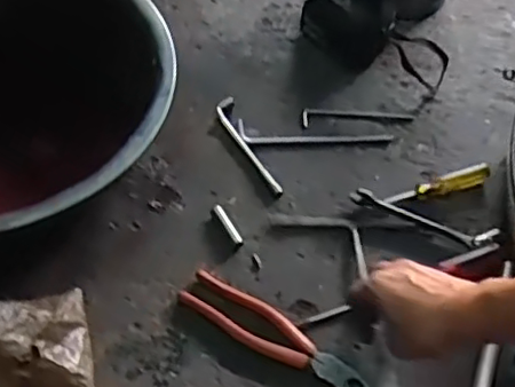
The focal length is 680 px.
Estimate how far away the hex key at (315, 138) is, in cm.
81.7
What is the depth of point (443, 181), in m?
0.75
